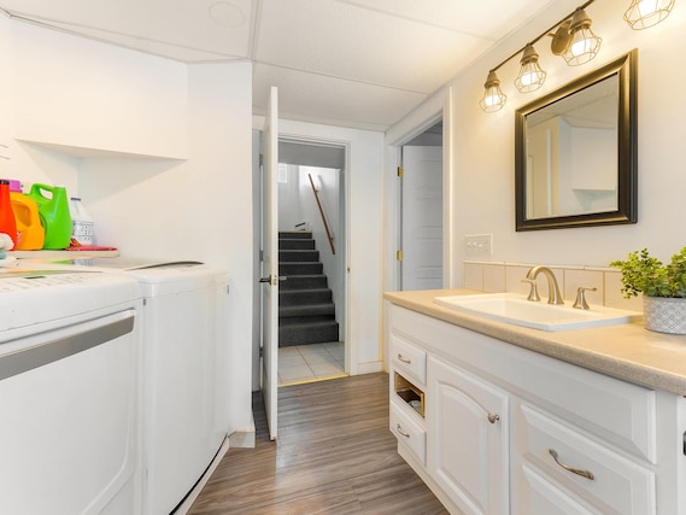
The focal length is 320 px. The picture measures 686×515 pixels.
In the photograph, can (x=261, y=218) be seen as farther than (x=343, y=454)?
Yes

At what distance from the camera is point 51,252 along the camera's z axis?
1.44 meters

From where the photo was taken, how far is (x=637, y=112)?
1044 millimetres

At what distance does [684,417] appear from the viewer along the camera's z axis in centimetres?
57

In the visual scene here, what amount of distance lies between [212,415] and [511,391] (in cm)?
128

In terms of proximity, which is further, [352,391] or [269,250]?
[352,391]

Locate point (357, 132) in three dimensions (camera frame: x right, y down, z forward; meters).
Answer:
(0.13, -1.07, 2.73)

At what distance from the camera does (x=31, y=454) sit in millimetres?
675

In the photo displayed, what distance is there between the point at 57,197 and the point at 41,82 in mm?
535

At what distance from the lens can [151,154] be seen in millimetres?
1703

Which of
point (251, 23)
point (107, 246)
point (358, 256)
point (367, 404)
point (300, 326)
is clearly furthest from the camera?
point (300, 326)

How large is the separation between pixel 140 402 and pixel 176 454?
0.30 m

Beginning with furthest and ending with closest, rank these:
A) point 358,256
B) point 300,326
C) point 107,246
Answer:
point 300,326 > point 358,256 > point 107,246

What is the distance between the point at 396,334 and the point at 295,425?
3.10 ft

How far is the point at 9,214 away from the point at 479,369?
186 centimetres

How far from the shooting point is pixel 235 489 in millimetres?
1448

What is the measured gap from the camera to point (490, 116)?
5.41 feet

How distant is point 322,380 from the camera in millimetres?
2648

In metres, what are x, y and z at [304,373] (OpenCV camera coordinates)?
(-0.33, 1.01, 2.80)

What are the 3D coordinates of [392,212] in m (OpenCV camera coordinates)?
(0.44, -0.39, 2.76)

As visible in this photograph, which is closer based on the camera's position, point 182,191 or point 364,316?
point 182,191

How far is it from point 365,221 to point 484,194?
4.01ft

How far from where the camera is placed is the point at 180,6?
4.42 ft
